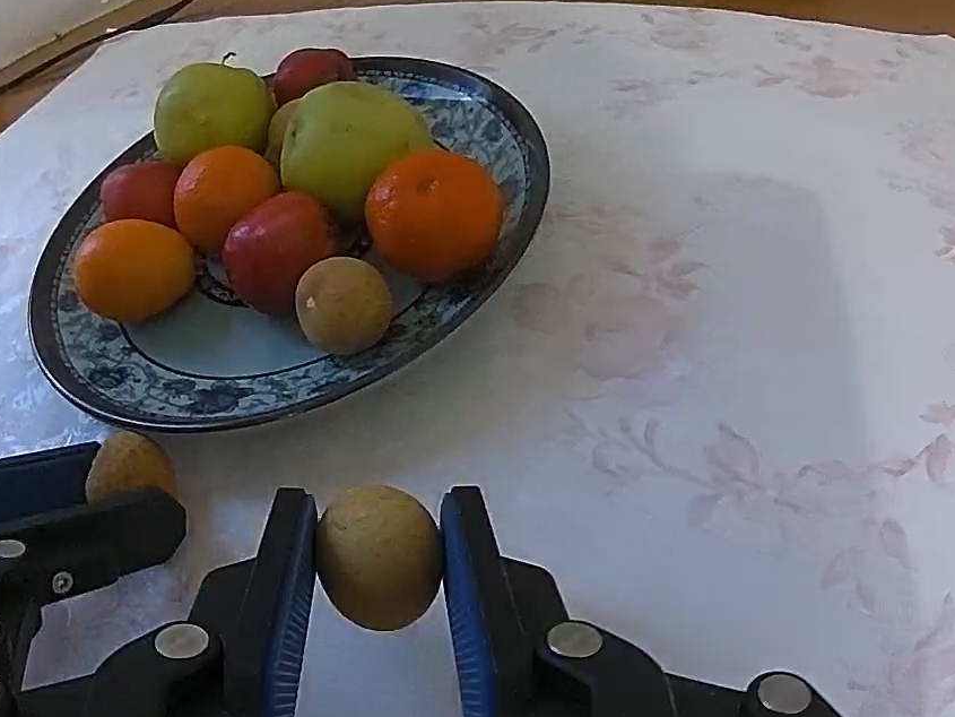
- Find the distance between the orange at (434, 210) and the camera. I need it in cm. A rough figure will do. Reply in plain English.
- The orange at (434, 210) lies at roughly 17 cm from the camera.
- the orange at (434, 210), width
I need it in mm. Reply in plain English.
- The orange at (434, 210) is approximately 35 mm in width.
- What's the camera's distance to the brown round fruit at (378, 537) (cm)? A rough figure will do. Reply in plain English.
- The brown round fruit at (378, 537) appears at a camera distance of 11 cm.
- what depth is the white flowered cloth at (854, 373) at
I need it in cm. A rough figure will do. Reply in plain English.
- The depth of the white flowered cloth at (854, 373) is 15 cm.
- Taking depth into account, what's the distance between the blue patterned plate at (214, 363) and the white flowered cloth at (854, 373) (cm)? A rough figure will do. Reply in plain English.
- The blue patterned plate at (214, 363) and the white flowered cloth at (854, 373) are 17 cm apart.
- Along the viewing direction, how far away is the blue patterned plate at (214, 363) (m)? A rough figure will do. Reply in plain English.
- The distance from the camera to the blue patterned plate at (214, 363) is 0.20 m.
